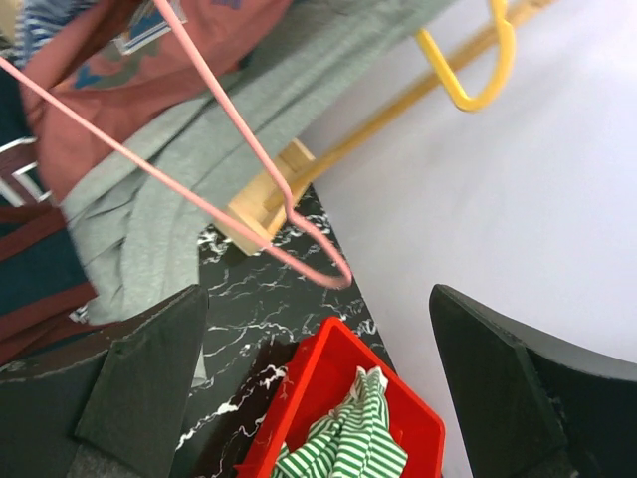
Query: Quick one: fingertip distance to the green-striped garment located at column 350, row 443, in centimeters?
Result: 36.6 centimetres
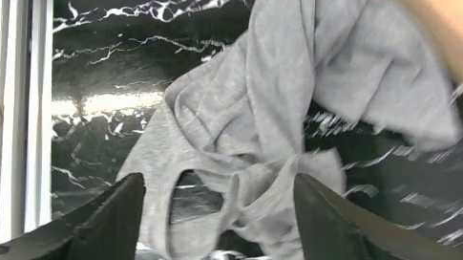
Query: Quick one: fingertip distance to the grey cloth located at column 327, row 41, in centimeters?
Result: 24.7 centimetres
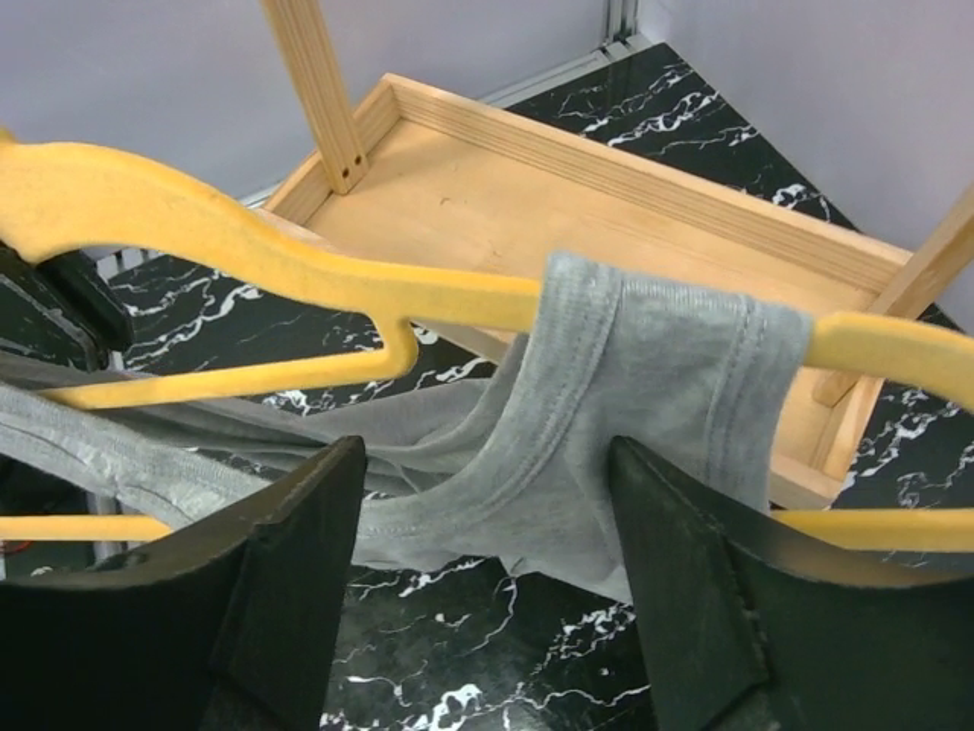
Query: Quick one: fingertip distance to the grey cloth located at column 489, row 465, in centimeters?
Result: 0.5 centimetres
